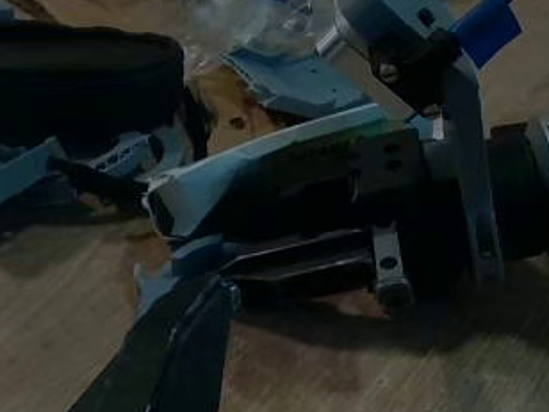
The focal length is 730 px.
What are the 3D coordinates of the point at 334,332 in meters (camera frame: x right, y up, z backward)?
(0.023, -0.048, -0.274)

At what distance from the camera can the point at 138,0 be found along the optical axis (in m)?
0.51

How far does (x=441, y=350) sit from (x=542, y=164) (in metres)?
0.08

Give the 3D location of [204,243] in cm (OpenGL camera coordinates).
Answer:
(-2.6, -1.5, -29.1)

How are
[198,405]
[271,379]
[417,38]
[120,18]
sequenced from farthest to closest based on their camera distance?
1. [120,18]
2. [271,379]
3. [417,38]
4. [198,405]

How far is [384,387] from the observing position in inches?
9.98

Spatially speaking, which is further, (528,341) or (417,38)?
(528,341)

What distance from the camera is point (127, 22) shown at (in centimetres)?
48.0

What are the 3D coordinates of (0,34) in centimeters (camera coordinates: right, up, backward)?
(-13.8, 8.8, -39.5)

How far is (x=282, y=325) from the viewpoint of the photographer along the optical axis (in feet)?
0.91

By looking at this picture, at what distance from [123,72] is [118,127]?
0.085 ft

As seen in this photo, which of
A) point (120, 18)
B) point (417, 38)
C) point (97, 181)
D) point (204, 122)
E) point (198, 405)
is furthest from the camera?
point (120, 18)

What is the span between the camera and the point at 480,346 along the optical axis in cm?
26.6

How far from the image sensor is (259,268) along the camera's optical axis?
0.924 feet

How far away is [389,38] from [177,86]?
168mm

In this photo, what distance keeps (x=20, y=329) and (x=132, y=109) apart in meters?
0.12

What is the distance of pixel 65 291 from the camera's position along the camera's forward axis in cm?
29.5

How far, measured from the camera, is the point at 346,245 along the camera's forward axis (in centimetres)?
27.0

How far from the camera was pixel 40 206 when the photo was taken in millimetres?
327

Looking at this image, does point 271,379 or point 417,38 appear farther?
point 271,379

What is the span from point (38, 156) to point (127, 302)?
0.07m

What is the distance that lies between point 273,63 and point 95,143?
0.11m
